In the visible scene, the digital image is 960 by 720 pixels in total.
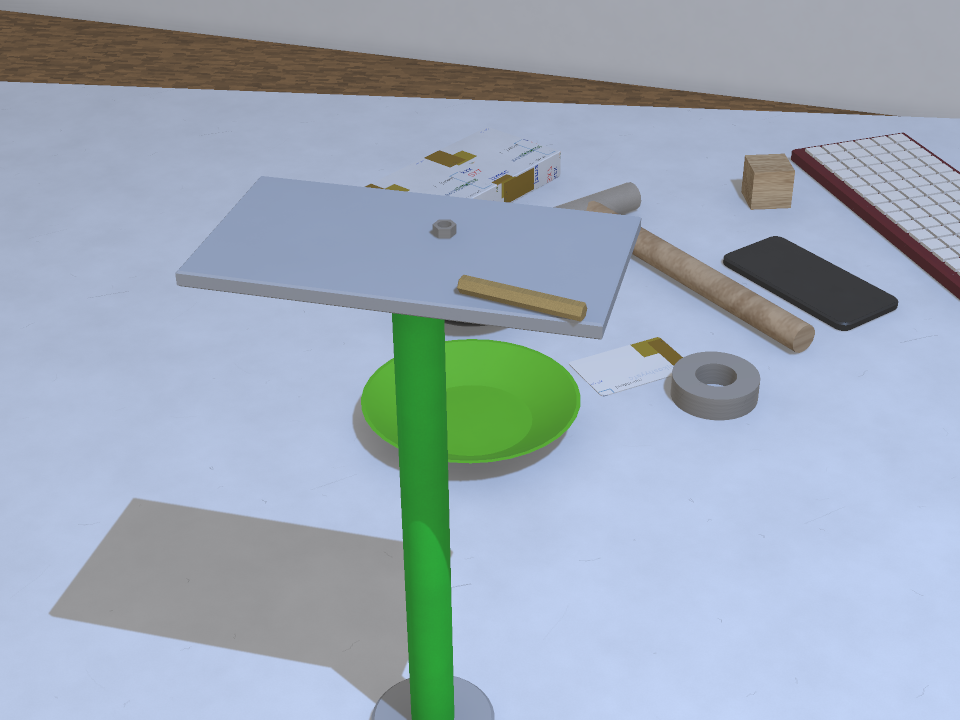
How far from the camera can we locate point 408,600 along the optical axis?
0.77 meters

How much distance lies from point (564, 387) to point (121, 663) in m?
0.39

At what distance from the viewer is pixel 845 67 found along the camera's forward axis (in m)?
3.50

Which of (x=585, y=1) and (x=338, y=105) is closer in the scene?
(x=338, y=105)

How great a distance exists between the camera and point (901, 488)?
101.6cm

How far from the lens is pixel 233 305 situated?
1.24 meters

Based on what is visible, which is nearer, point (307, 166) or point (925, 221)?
point (925, 221)

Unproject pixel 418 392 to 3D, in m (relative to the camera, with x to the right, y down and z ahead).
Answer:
(-0.029, 0.016, 0.693)

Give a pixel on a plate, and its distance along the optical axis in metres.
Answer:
(487, 400), 1.105 metres

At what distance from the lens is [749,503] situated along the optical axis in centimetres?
100.3

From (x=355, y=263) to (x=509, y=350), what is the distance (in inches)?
19.41

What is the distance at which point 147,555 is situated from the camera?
3.156ft

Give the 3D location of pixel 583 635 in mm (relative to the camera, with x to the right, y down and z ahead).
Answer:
(64, 171, 895)

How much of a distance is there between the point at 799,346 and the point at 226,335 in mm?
468

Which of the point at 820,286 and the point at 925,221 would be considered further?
the point at 925,221

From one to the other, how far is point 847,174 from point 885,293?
21.5 cm

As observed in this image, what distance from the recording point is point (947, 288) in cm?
124.5

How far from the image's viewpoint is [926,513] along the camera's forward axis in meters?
0.99
